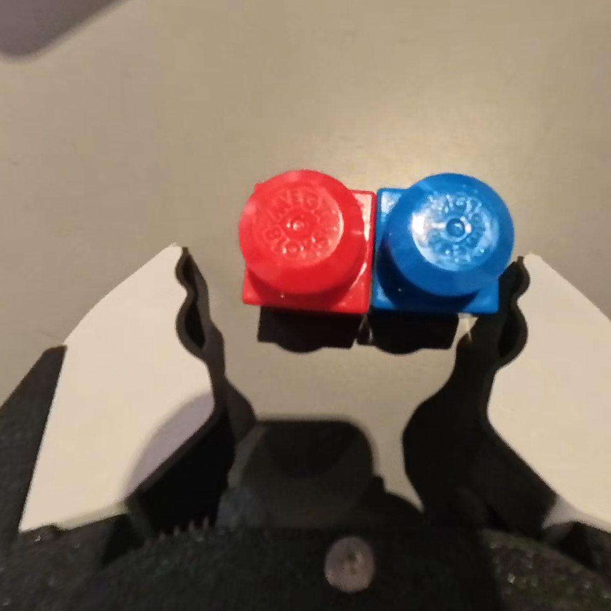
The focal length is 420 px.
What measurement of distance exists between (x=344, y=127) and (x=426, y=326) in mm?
75

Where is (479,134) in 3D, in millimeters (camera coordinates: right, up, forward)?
(63, 61, 138)

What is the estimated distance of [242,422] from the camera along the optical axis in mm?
142

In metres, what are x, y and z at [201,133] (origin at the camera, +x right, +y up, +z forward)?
(-0.035, 0.062, 0.150)

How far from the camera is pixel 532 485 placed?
0.062 m

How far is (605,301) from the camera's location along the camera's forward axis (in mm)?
129

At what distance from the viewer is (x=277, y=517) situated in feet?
0.453

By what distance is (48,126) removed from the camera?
0.157 m

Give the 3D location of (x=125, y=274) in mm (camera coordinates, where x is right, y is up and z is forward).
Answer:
(-59, 12, 150)

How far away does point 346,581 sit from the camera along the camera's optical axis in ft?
0.179

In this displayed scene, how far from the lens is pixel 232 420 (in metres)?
0.142

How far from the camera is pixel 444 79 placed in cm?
14.0

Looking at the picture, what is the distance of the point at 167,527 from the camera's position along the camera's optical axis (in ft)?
0.234
